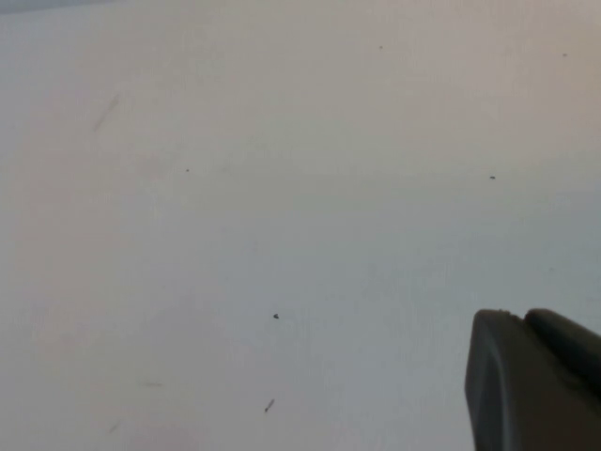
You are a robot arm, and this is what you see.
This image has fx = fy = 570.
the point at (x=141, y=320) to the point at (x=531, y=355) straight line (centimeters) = 21.0
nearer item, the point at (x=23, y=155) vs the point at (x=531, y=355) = point at (x=531, y=355)
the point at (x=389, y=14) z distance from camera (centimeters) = 41.5
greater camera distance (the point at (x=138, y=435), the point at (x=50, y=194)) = point at (x=50, y=194)
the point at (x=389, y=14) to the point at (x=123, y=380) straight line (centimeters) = 31.3
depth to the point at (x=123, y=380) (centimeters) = 24.8
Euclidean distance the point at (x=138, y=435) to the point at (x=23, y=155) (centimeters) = 22.2
